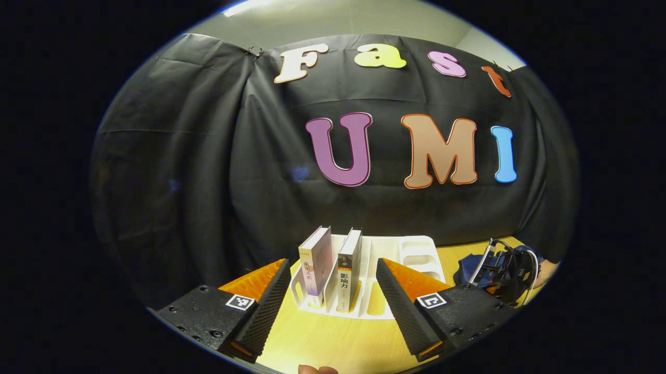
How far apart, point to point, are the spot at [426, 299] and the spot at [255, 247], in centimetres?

roughly 77.5 centimetres

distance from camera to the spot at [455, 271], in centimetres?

Roughly 40.8 centimetres.

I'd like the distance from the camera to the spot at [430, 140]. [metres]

Roughly 0.515 metres.

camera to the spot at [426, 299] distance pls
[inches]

Depth: 2.4 inches.

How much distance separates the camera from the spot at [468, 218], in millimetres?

About 545 millimetres from the camera.

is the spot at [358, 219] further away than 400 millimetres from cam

yes

